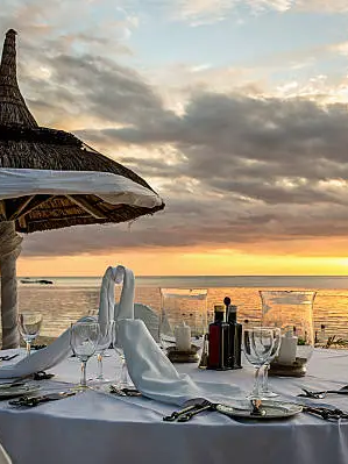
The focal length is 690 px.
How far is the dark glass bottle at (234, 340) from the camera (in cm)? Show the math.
Edges: (235, 305), (235, 368)
True span ≈ 26.2 cm
Apparent span = 368 − 305 = 63 px
Distance from the camera = focal length × true span ÷ apparent span = 690 × 26.2 ÷ 63 = 287.0 cm
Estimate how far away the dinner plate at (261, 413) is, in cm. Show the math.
Edges: (217, 411), (302, 411)
True span ≈ 23.9 cm
Apparent span = 302 − 217 = 85 px
Distance from the camera = focal length × true span ÷ apparent span = 690 × 23.9 ÷ 85 = 194.0 cm
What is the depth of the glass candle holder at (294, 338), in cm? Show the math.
Edges: (287, 290), (287, 376)
True span ≈ 32.1 cm
Apparent span = 376 − 290 = 86 px
Distance from the camera = focal length × true span ÷ apparent span = 690 × 32.1 ÷ 86 = 257.5 cm
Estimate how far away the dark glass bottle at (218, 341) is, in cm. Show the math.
Edges: (219, 305), (216, 370)
True span ≈ 26.6 cm
Apparent span = √((219 − 216)² + (370 − 305)²) = 65 px
Distance from the camera = focal length × true span ÷ apparent span = 690 × 26.6 ÷ 65 = 282.4 cm
